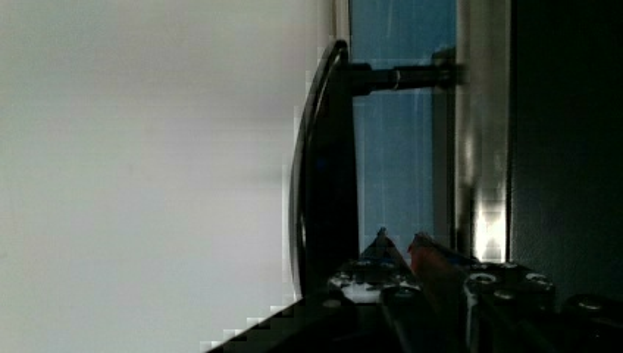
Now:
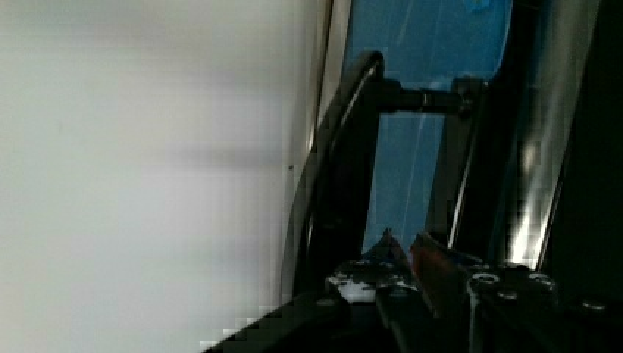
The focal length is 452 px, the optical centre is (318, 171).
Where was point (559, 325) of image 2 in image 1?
on the gripper
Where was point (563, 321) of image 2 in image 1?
on the gripper
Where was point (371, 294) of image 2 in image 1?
on the gripper
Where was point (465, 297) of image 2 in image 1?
on the gripper
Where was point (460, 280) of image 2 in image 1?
on the gripper
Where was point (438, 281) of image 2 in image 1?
on the gripper
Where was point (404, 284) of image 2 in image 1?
on the gripper
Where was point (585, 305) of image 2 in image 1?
on the gripper
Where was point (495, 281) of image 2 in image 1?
on the gripper
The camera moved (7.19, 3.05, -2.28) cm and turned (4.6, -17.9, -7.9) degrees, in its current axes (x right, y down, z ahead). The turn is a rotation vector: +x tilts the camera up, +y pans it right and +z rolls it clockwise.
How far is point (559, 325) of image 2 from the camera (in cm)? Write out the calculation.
Match in image 1: it moves with the camera, so can't triangulate
Depth by eye ≈ 8.9 cm
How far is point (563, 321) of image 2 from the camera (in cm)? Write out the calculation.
Match in image 1: it moves with the camera, so can't triangulate
Depth by eye ≈ 9.2 cm
